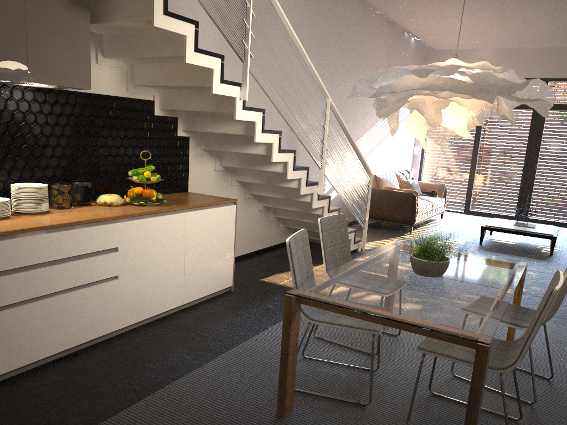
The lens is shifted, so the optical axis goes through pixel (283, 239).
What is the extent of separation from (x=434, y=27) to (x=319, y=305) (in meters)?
7.41

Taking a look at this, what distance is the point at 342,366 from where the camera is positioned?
3.30 meters

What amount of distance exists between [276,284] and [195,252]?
116cm

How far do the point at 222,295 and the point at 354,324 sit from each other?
78.6 inches

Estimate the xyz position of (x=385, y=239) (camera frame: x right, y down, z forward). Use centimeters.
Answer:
(158, 1, 757)

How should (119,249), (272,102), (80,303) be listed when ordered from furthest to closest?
(272,102)
(119,249)
(80,303)

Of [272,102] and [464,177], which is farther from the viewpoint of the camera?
[464,177]

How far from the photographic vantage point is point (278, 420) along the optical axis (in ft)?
8.65

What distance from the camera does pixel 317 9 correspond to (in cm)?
641

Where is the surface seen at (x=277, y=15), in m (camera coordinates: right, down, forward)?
(-0.05, -1.83, 4.01)

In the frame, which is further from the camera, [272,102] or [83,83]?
[272,102]

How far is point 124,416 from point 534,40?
30.6 feet

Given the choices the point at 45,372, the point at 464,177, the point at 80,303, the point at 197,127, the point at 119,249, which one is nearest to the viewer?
the point at 45,372

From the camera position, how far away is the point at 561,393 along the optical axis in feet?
10.3

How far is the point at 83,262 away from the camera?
10.4 feet

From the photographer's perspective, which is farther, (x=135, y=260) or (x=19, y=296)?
(x=135, y=260)

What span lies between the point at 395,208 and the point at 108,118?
17.8 feet

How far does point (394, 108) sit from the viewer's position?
259cm

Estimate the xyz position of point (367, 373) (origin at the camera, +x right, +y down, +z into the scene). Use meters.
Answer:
(0.55, 0.88, 3.22)

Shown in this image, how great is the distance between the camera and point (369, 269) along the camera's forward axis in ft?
10.1

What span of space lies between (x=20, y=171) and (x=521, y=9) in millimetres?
6820

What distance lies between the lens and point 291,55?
14.1 feet

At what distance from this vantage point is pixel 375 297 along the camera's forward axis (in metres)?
2.54
